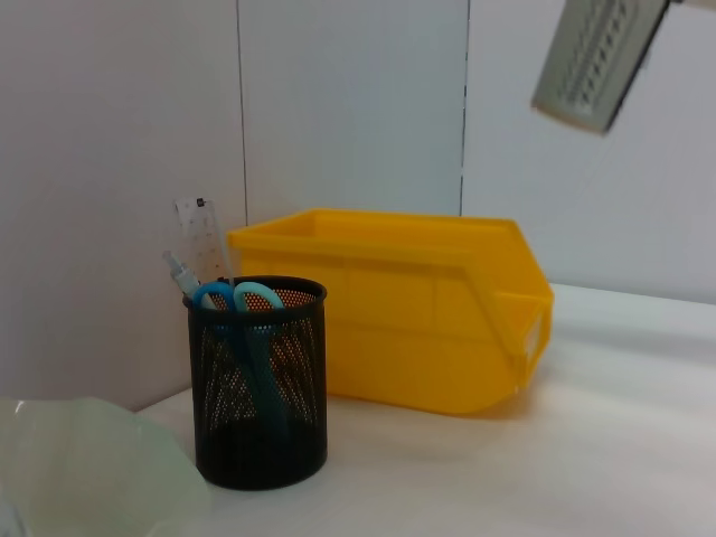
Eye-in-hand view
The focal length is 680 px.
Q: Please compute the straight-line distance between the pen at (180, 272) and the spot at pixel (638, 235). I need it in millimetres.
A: They're about 593 mm apart.
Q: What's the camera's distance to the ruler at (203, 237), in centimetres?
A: 52.5 cm from the camera.
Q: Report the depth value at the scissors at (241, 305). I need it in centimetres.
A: Roughly 37.6 cm from the viewpoint.
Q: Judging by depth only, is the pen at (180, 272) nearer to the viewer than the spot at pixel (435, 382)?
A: yes
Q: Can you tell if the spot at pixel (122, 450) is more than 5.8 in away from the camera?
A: yes
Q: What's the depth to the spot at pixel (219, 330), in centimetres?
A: Somewhere near 36.6 cm.
